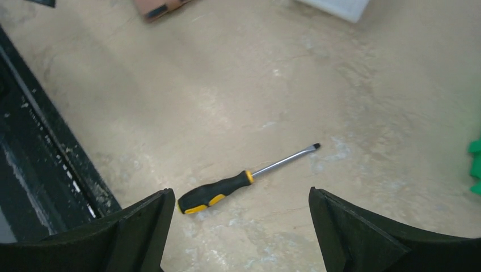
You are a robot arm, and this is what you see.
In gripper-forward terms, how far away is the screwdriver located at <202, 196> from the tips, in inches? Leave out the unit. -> 3.8
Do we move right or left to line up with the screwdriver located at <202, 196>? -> left
